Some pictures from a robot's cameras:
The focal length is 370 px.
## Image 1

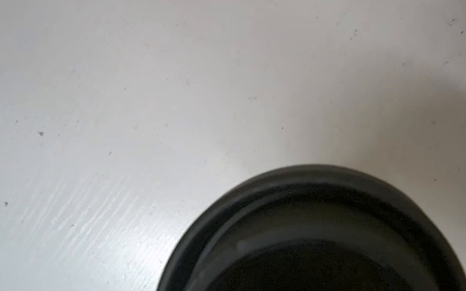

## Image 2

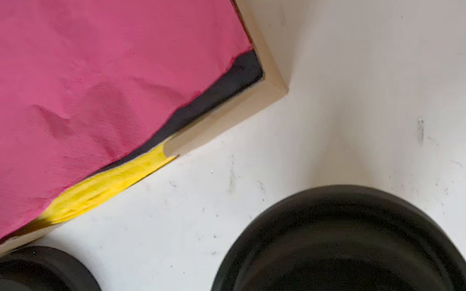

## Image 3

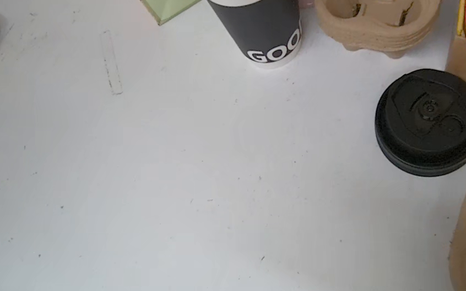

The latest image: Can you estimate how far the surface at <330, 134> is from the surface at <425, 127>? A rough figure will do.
3 in

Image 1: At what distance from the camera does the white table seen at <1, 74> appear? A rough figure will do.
10 in

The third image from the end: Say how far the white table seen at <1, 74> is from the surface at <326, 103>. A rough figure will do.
8 in

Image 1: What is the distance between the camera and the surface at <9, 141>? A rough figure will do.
10 in

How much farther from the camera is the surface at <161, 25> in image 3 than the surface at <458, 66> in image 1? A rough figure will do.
11 in

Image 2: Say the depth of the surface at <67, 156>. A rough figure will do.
8 in

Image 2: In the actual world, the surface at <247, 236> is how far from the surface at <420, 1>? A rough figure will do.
7 in

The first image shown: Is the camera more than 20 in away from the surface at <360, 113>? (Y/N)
N

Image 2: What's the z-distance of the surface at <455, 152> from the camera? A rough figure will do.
8 in

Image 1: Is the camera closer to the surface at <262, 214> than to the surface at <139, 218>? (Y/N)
Y

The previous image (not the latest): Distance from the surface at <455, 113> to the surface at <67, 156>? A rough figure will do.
8 in

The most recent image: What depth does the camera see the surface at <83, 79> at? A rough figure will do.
18 in

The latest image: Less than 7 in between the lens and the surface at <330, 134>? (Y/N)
N

